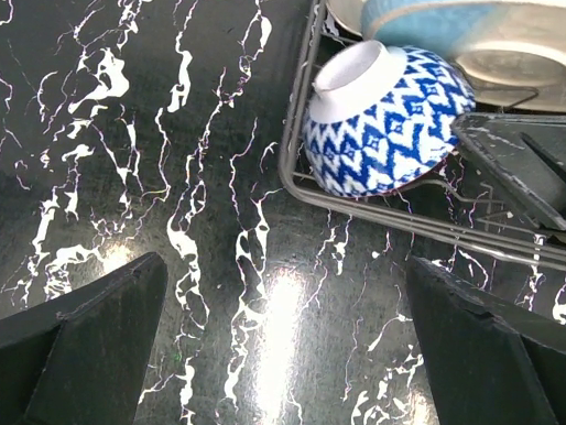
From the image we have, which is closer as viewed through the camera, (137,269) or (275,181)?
(137,269)

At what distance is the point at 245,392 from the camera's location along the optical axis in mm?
333

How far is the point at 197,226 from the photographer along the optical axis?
1.107 ft

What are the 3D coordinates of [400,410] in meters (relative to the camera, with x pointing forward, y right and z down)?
(0.353, 0.097, 0.164)

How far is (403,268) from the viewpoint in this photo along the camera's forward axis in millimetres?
364

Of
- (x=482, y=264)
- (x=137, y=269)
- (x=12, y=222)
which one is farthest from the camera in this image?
(x=482, y=264)

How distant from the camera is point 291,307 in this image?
344mm

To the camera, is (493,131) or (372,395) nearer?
(493,131)

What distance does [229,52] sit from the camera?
35.4cm

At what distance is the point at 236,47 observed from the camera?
355 mm

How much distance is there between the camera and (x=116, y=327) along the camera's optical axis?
106mm

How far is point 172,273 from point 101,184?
0.283 ft

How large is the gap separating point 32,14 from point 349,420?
0.404 m

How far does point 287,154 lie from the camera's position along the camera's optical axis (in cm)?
35.3

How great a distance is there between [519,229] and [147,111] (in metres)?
0.339

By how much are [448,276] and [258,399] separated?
258mm

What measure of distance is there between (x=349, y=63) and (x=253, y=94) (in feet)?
0.353

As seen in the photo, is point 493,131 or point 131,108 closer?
point 493,131

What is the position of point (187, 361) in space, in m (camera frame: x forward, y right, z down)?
(0.327, -0.072, 0.113)

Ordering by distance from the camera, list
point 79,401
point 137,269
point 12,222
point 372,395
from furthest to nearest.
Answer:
1. point 372,395
2. point 12,222
3. point 137,269
4. point 79,401

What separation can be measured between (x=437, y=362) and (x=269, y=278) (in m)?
0.233

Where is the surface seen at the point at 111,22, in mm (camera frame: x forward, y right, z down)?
(339, -135, -150)

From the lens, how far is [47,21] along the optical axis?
13.03 inches
